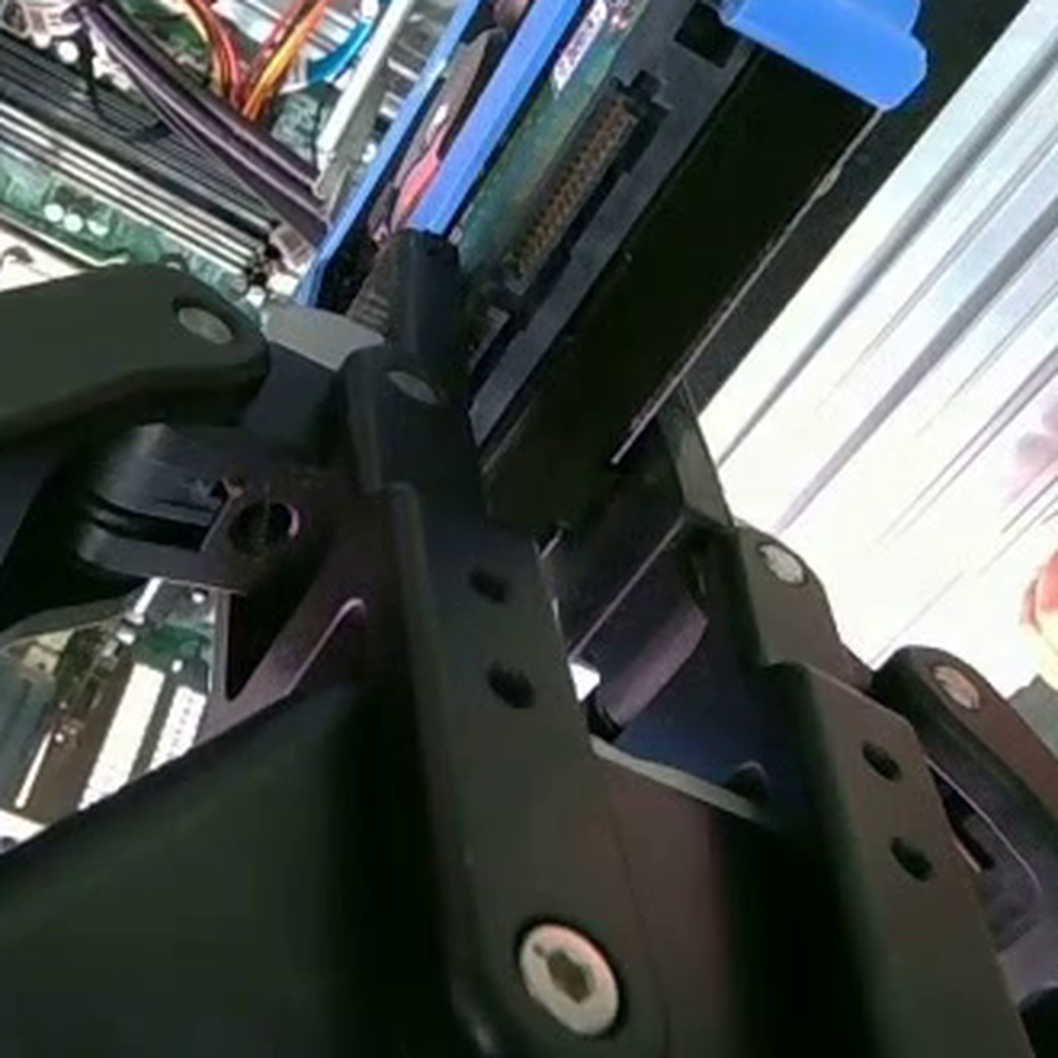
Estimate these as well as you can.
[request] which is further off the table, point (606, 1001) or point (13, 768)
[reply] Point (606, 1001).
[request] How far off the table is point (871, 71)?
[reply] 30.8cm.
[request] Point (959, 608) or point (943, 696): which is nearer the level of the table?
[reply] Point (959, 608).
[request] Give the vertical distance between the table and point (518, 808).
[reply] 37.3cm.
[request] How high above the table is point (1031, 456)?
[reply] 0.0cm.
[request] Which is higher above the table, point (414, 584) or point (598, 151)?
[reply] Point (414, 584).
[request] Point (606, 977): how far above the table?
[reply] 38.2cm.
